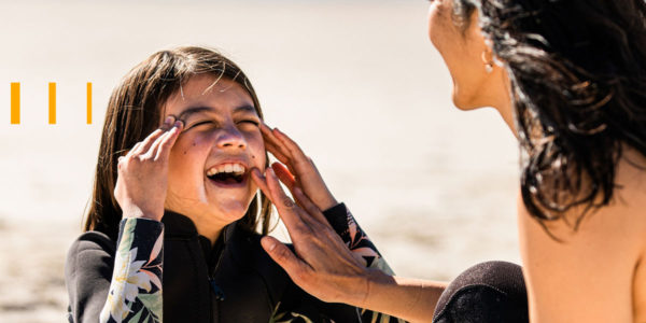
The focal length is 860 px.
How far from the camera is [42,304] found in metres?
5.55

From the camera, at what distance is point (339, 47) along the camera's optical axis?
47.4 ft

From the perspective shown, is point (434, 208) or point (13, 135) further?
point (13, 135)

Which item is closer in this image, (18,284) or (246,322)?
(246,322)

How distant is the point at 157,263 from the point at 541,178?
1284mm

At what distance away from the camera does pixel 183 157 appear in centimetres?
306

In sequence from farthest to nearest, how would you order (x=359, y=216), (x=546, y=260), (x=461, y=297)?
1. (x=359, y=216)
2. (x=461, y=297)
3. (x=546, y=260)

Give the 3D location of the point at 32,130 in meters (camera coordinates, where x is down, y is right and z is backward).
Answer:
(-0.35, -3.35, -9.99)

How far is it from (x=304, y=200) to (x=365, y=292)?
0.47m

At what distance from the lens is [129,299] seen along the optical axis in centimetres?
271

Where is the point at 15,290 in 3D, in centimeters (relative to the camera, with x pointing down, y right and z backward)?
(86, -206, -579)

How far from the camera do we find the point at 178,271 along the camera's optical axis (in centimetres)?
312

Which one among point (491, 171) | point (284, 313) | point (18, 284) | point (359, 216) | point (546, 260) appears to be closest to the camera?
point (546, 260)

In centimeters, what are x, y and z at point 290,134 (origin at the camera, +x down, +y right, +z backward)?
(-31, -37, -973)

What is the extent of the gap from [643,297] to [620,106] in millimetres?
535

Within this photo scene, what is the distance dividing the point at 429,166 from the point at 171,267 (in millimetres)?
6163

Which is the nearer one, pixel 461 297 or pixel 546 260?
pixel 546 260

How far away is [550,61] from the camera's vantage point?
7.29 feet

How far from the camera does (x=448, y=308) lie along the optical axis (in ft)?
9.07

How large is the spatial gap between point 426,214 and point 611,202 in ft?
17.7

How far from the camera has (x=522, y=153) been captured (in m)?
2.31

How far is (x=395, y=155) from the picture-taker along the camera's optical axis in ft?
31.0

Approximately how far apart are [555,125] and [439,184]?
20.6 ft
